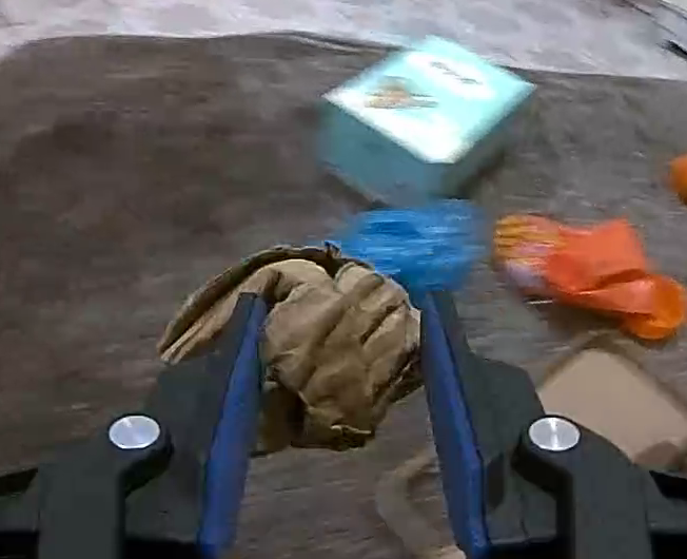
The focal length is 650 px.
Between the surface at (232, 69) and the crumpled brown paper wad @ (331, 358), the one closer to the camera is the crumpled brown paper wad @ (331, 358).
A straight line from the crumpled brown paper wad @ (331, 358) to the dark shaggy rug @ (89, 197) would be 9.3 inches long.
The estimated depth of the dark shaggy rug @ (89, 197) from the camera is 12.1 inches.
